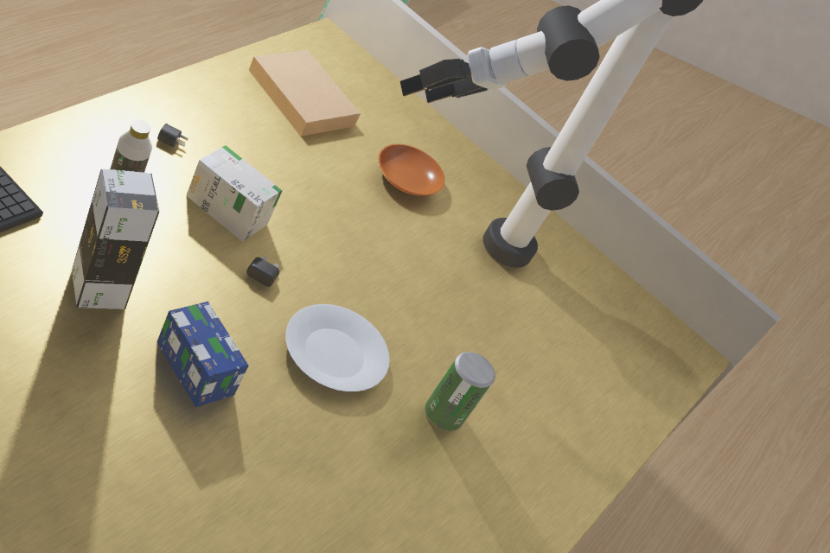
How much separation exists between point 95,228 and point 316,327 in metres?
0.39

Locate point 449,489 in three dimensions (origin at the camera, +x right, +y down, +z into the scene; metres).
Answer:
(0.050, 0.314, 1.670)

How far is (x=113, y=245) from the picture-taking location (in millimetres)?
1545

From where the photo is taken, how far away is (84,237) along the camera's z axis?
159.9cm

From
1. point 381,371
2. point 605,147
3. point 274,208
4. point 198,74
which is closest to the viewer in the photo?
point 381,371

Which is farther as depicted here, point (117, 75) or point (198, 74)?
point (117, 75)

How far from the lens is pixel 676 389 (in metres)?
2.03

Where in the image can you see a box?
(233, 193)

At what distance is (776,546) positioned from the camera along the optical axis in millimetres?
2948

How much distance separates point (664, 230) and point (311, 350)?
0.76m

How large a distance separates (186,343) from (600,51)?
10.345ft

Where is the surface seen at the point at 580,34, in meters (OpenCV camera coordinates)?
(0.239, -0.350, 1.640)

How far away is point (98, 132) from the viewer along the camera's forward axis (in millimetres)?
1880

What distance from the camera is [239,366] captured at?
1.57 meters

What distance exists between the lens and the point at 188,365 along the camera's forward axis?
1577 millimetres

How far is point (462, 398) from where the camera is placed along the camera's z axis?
5.528ft

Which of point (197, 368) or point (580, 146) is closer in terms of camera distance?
point (197, 368)

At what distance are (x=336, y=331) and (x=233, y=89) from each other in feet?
1.89
